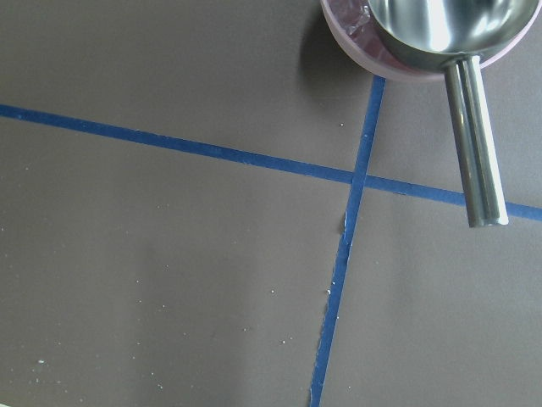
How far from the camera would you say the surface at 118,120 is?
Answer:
32.6 cm
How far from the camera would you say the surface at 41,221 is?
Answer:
32.9 cm
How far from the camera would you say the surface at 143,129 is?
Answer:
32.5 cm
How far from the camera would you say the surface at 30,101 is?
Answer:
32.7 cm
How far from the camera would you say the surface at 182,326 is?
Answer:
32.7 cm
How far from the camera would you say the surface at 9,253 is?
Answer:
33.0 cm
